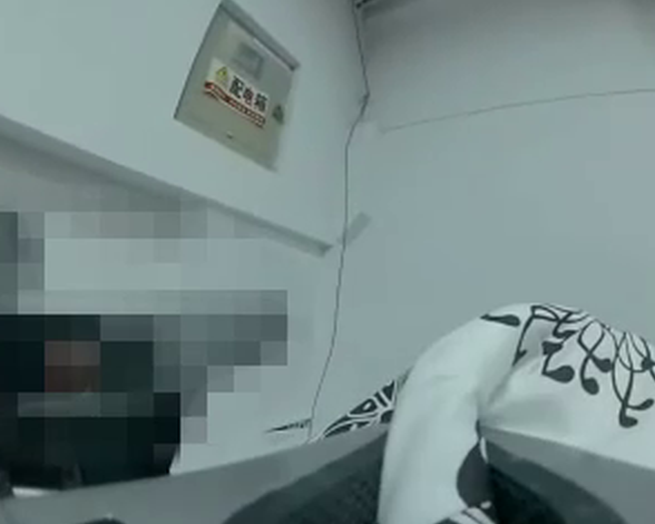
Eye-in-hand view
Input: Of point column 357, row 130 and point column 517, row 208, is the latter farther from the camera? (Y/N)
Output: N
Input: how far away is point column 600, row 50 from the camera in this shot
Answer in metres. A rough figure will do.
Output: 1.0 m
Input: Guess how far point column 261, row 237 is from the lens. Answer in metres. A rough figure will do.
Output: 1.3 m
Input: How far away from the viewer does point column 134, row 192 sit? Answer in metres. A rough figure will do.
Output: 1.1 m
Input: Point column 402, row 266 — depth? Answer in metres. A rough figure will do.
Output: 1.5 m
Input: quick q: point column 337, row 226 under 2 m from the cam? (Y/N)
Output: Y
